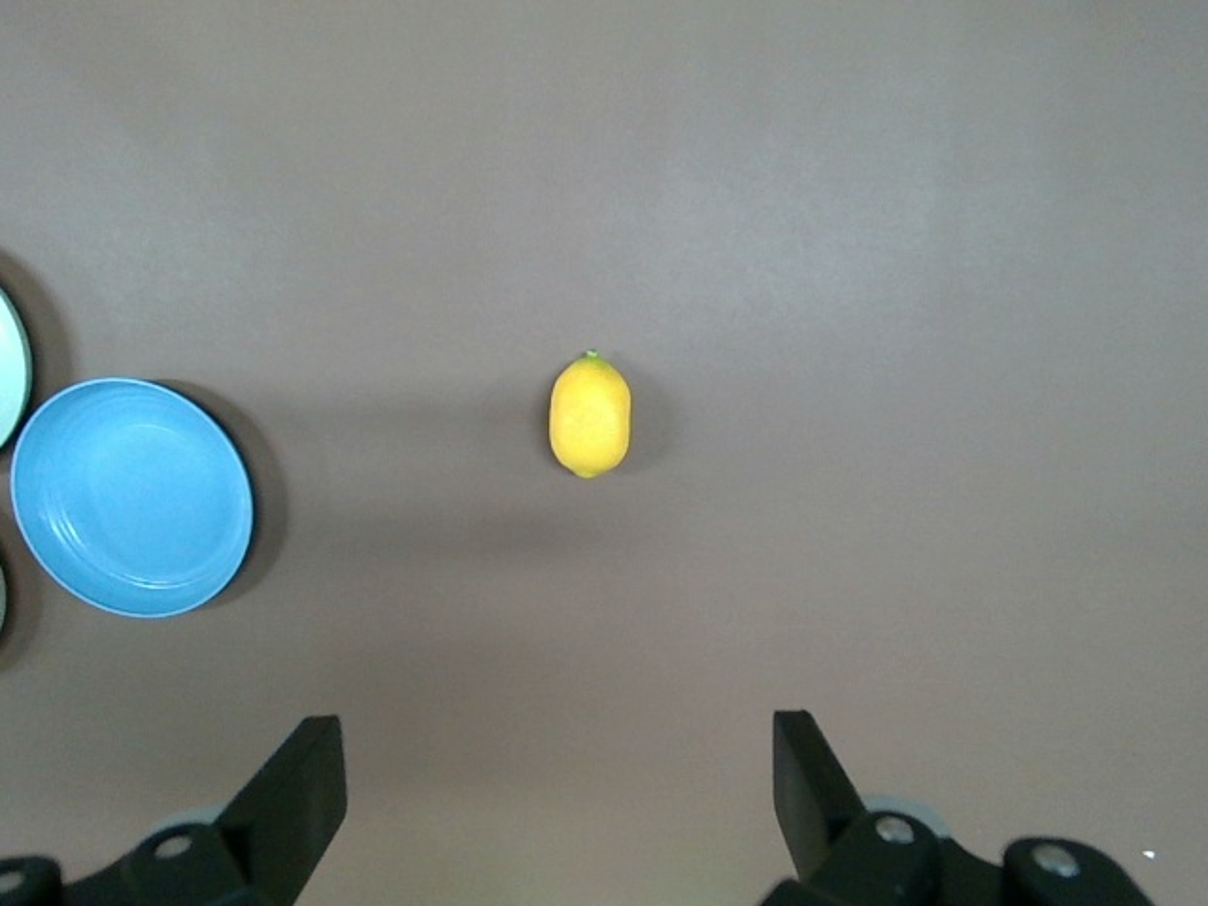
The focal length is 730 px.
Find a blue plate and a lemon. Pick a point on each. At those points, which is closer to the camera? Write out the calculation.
Blue plate: pixel (133, 489), depth ≈ 59.5 cm
Lemon: pixel (589, 404), depth ≈ 51.3 cm
Comparison: 51.3 < 59.5
Closer to the camera: lemon
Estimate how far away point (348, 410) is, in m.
0.582
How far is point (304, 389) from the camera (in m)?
0.581
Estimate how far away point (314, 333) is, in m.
0.572
